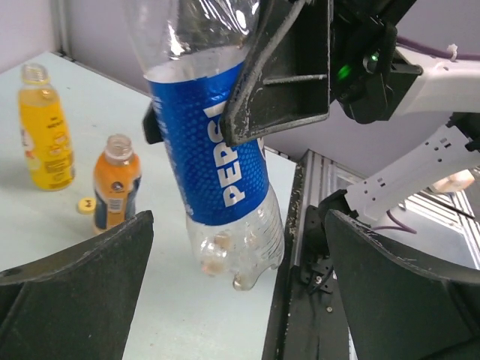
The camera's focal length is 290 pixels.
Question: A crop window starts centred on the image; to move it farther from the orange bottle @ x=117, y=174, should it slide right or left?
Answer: Right.

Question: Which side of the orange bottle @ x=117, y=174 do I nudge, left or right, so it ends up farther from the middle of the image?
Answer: Right.

